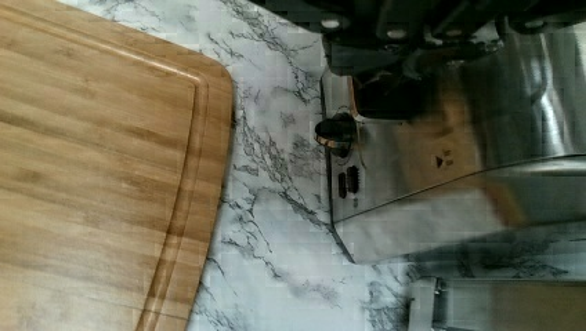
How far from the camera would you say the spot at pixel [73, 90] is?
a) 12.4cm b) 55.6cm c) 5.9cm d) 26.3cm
d)
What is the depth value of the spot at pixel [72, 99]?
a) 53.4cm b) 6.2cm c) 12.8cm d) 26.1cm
d)
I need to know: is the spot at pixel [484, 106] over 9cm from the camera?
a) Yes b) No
a)
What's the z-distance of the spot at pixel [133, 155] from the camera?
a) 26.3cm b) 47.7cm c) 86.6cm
a)
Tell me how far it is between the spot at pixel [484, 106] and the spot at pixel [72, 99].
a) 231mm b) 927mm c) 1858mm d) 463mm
a)
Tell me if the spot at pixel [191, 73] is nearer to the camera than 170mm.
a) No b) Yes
a)
